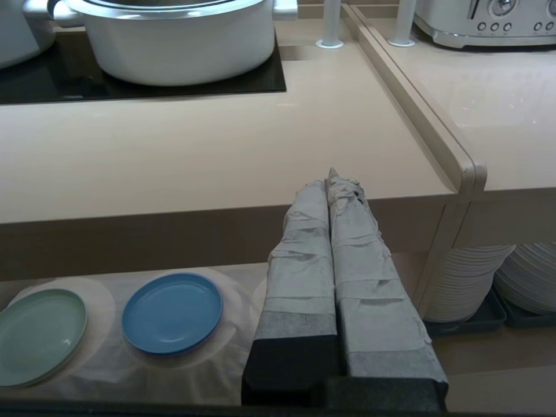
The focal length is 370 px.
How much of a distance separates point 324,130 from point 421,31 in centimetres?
48.2

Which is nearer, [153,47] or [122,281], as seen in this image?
[153,47]

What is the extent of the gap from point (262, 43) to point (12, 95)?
1.306ft

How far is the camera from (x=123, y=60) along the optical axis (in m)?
0.565

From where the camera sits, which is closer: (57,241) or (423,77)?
(57,241)

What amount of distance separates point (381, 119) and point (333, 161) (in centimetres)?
12.5

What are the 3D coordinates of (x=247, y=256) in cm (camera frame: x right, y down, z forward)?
(-3.5, 5.6, 42.6)

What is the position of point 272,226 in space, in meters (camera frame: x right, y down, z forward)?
(-0.006, 0.019, 0.390)

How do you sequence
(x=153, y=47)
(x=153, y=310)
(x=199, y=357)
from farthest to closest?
(x=153, y=310) → (x=199, y=357) → (x=153, y=47)

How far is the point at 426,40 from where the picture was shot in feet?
2.455

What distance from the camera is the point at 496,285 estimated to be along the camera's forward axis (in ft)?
2.629

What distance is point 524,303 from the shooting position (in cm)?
76.8

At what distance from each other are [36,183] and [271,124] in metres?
0.284

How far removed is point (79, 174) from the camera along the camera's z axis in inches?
16.75

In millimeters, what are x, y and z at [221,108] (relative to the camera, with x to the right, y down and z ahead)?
(-82, -145, 537)

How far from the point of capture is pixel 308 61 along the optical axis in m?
0.668

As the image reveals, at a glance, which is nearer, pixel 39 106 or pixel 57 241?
pixel 57 241

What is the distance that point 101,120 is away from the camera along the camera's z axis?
0.519m

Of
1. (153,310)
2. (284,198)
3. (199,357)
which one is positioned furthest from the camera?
(153,310)

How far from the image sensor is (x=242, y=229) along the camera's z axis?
0.393 m

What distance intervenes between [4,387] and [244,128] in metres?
0.617

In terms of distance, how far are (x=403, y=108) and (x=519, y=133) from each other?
0.503 ft

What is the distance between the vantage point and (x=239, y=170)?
423mm
